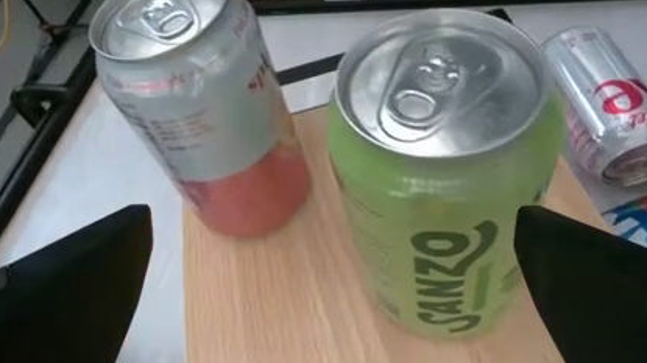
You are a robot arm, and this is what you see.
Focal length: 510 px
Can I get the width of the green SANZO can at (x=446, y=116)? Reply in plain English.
Measured across, the green SANZO can at (x=446, y=116) comes to 5.7 centimeters.

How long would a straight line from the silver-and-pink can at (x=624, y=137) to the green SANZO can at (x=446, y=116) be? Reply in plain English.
Taking depth into account, the silver-and-pink can at (x=624, y=137) and the green SANZO can at (x=446, y=116) are 29.2 centimeters apart.

